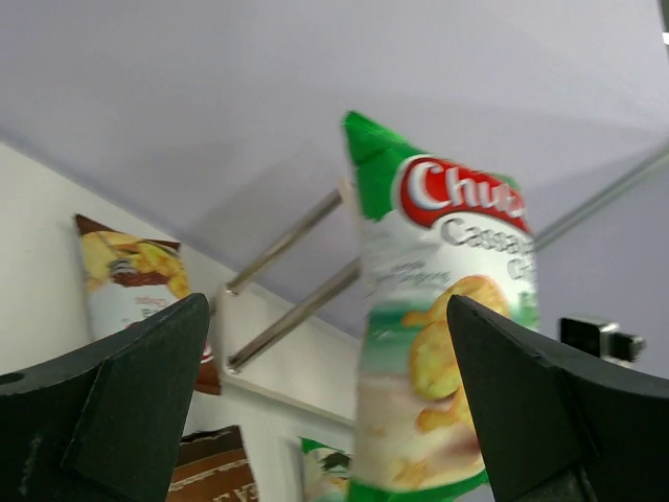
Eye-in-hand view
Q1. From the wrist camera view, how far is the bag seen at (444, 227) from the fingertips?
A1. About 14.5 cm.

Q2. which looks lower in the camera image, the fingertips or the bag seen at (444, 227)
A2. The fingertips.

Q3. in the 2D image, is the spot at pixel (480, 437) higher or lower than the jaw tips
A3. Lower.

